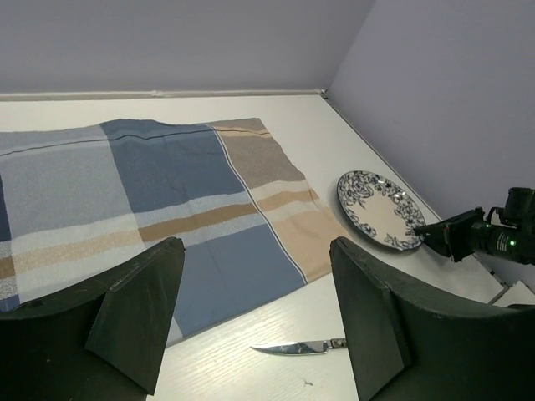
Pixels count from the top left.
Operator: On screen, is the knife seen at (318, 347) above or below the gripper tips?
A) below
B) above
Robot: A
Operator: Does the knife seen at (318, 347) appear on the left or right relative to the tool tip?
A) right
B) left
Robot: A
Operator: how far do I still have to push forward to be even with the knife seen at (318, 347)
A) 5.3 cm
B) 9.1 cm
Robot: A
